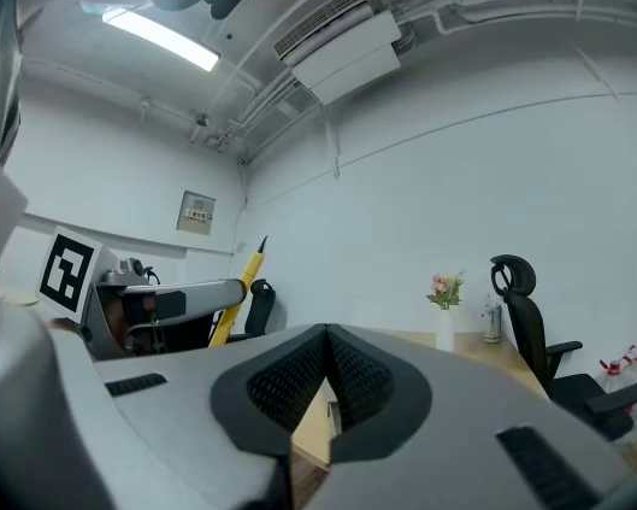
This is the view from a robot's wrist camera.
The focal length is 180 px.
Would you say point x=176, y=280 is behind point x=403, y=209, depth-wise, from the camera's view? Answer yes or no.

yes

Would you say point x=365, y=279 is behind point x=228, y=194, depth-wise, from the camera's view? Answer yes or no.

no

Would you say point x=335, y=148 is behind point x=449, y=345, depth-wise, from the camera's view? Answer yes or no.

yes

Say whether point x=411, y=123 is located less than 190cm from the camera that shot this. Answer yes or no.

yes

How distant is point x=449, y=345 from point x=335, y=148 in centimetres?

Going straight from point x=335, y=148 to point x=449, y=345 covers 180cm.

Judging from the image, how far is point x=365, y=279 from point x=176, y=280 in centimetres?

Going straight from point x=365, y=279 to point x=176, y=280 covers 228cm.

